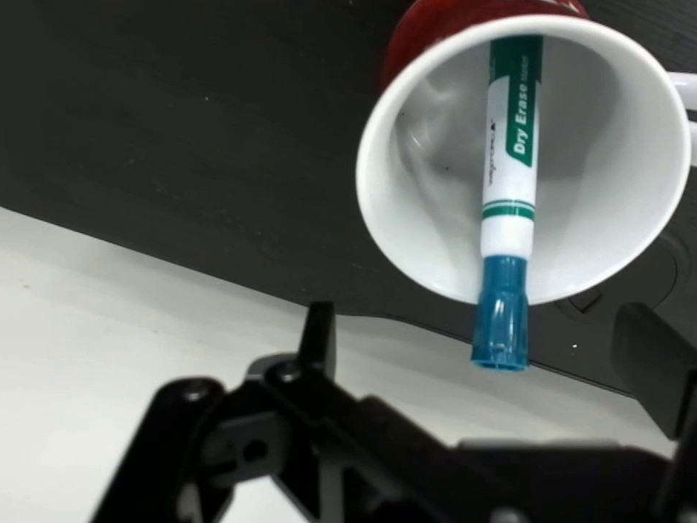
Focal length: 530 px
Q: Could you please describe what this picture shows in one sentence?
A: A dry erase marker with a blue-green cap rests inside a white-lined mug with a red exterior, on a dark surface beside a white one, with black gripper parts visible along the bottom.
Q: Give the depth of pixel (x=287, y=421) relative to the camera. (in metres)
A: 0.106
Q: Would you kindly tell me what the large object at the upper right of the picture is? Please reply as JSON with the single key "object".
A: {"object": "mug"}
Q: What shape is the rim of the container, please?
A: Round, roughly circular
